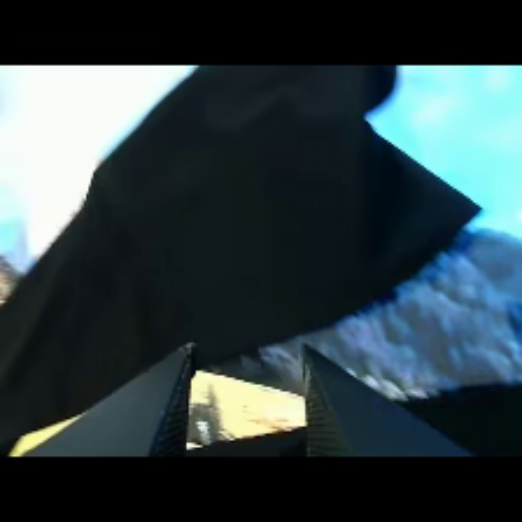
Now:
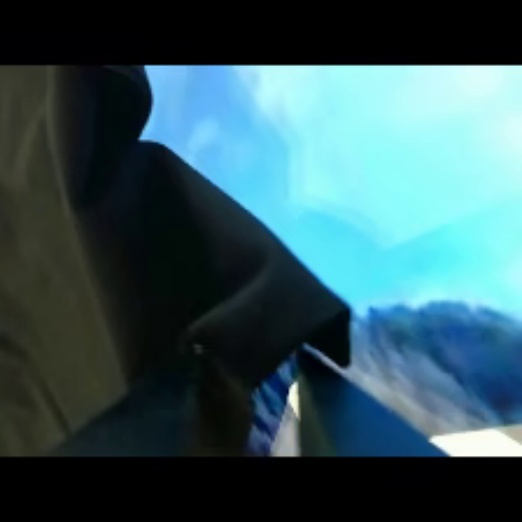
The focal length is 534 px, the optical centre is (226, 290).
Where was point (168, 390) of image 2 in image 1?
on the gripper
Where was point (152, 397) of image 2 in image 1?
on the gripper
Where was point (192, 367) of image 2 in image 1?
on the gripper
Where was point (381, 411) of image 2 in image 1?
on the gripper
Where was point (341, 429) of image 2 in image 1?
on the gripper
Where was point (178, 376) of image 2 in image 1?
on the gripper
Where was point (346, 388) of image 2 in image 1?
on the gripper
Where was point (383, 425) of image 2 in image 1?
on the gripper
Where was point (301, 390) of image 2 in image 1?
on the gripper
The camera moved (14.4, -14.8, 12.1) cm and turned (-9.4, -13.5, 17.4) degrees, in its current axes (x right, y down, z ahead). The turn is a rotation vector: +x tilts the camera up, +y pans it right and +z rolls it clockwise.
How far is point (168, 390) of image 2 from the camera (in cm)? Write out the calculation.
Same point in image 1: it moves with the camera, so can't triangulate
Depth by eye ≈ 12.9 cm
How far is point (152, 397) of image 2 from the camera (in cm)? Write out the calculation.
Same point in image 1: it moves with the camera, so can't triangulate
Depth by eye ≈ 12.5 cm
